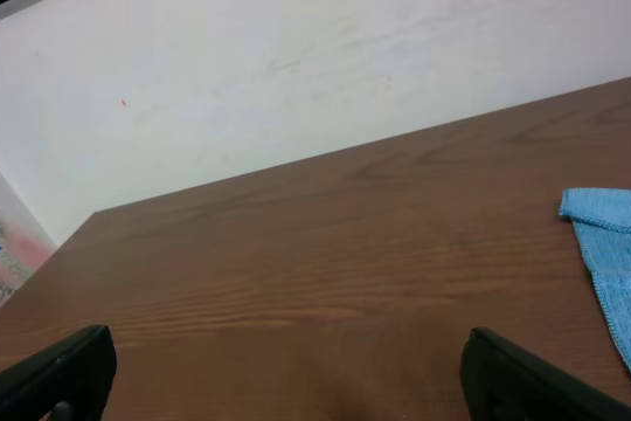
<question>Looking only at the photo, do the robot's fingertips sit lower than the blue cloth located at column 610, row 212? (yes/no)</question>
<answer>yes</answer>
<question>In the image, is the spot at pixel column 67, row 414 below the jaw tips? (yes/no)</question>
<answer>yes</answer>
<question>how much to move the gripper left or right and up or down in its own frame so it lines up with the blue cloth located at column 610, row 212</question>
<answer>right: 10.7 inches, down: 2.6 inches</answer>
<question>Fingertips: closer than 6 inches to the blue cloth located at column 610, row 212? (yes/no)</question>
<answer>no</answer>
